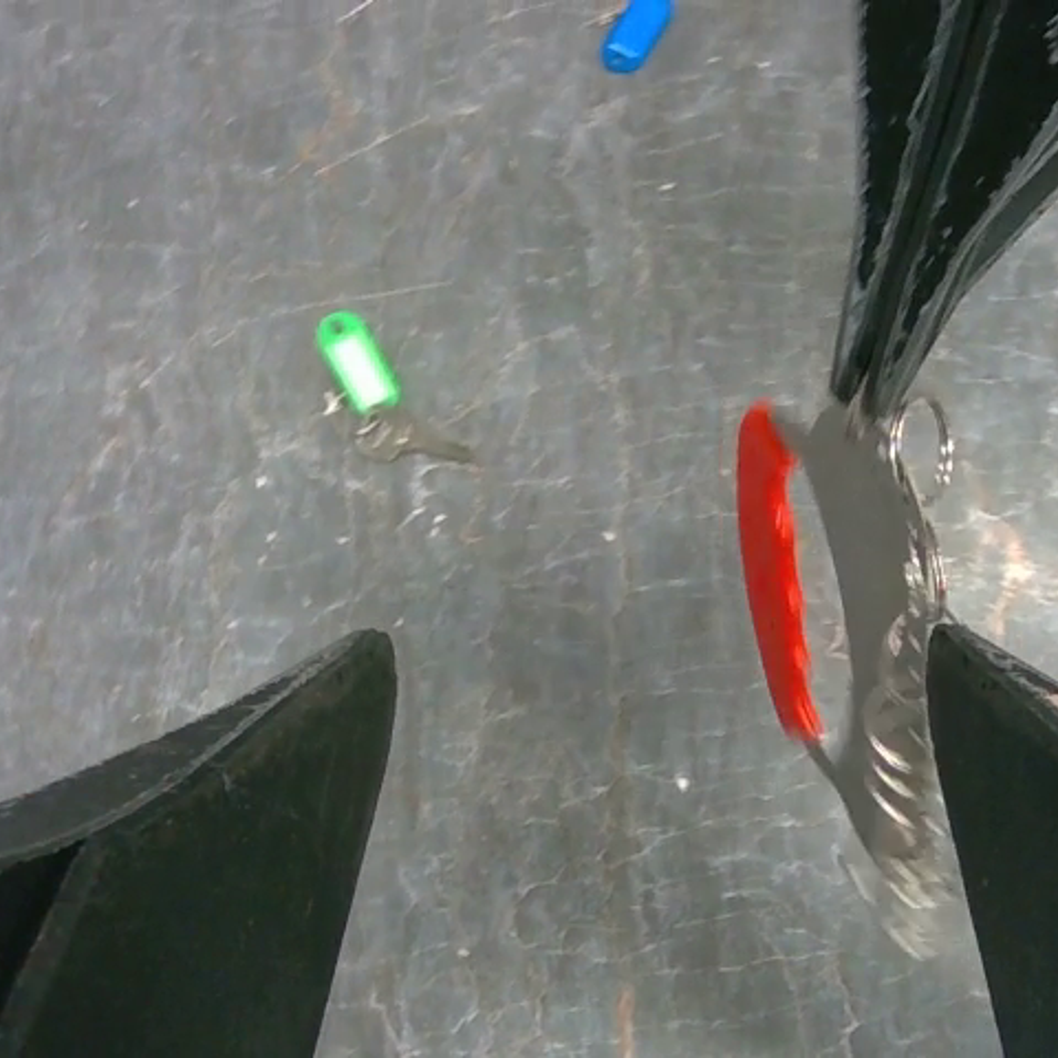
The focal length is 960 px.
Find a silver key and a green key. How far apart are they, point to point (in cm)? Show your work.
Silver key: pixel (389, 435), depth ≈ 42.1 cm
Green key: pixel (344, 340), depth ≈ 41.0 cm
Offset across the image ≈ 4.3 cm
Depth offset = 42.1 - 41.0 = 1.1 cm
Total distance = √(offset across the image² + depth offset²) = √(4.3² + 1.1²) = 4.4 cm
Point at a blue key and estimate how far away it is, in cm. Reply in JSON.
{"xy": [635, 49], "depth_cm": 45.7}
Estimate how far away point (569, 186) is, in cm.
44.6
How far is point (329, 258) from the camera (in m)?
0.445
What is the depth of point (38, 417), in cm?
43.6
